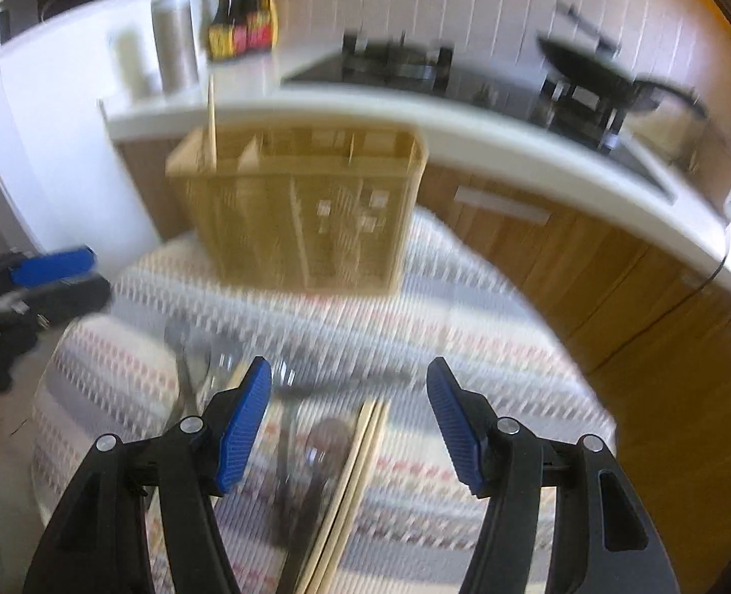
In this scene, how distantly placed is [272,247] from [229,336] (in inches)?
3.70

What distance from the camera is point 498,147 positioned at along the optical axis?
30.9 centimetres

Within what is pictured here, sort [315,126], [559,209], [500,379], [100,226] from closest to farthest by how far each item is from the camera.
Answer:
[315,126]
[500,379]
[559,209]
[100,226]

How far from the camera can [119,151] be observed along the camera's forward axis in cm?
41.1

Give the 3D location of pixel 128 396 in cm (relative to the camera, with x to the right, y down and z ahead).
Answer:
(-22.0, 9.5, 21.7)

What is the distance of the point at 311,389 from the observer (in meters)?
0.240

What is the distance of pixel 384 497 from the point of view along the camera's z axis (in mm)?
194

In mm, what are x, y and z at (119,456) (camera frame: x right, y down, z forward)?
(-63, 42, 53)

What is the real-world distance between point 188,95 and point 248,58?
303mm

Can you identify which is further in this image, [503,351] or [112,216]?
[112,216]

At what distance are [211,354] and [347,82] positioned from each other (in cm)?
41.2

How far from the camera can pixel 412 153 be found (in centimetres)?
22.1

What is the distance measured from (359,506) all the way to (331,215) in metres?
0.210

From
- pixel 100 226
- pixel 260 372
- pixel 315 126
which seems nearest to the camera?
pixel 260 372

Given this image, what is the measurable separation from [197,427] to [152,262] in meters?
0.325

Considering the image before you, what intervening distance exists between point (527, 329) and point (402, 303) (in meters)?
0.129

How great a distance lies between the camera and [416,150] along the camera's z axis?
202 millimetres

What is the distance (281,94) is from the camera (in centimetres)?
34.3

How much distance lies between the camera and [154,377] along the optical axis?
0.759 feet

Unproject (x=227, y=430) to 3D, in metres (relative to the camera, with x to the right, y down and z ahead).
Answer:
(-0.038, 0.037, 0.074)

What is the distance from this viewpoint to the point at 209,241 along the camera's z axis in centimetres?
24.0

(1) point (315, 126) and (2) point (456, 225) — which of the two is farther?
(2) point (456, 225)

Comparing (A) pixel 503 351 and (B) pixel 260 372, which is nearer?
(B) pixel 260 372
